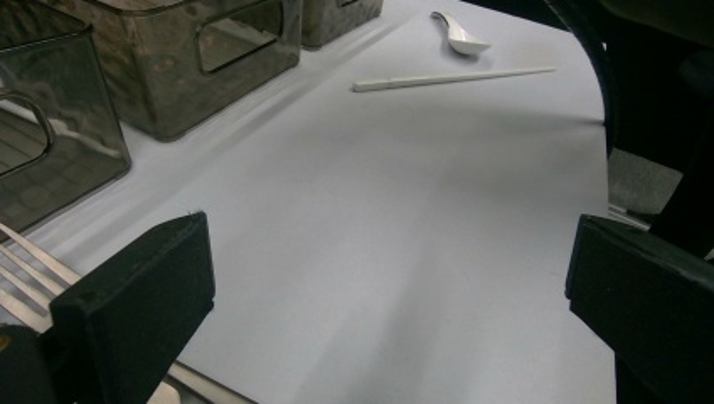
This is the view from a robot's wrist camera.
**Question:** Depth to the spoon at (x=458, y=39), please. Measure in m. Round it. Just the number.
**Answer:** 0.38

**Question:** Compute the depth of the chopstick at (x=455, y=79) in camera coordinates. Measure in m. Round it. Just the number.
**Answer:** 0.34

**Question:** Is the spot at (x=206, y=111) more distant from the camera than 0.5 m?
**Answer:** no

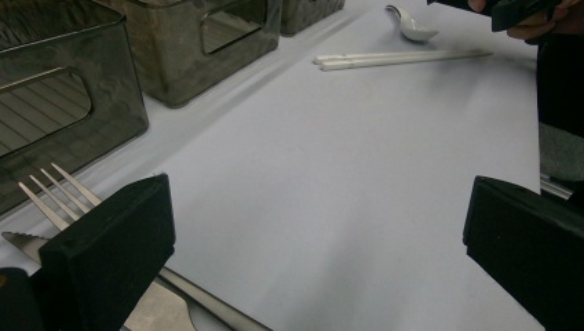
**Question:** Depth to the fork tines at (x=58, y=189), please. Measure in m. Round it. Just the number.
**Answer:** 0.17

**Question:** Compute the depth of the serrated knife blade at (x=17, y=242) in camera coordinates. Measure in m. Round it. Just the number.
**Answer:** 0.15

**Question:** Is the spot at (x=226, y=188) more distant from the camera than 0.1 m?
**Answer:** yes

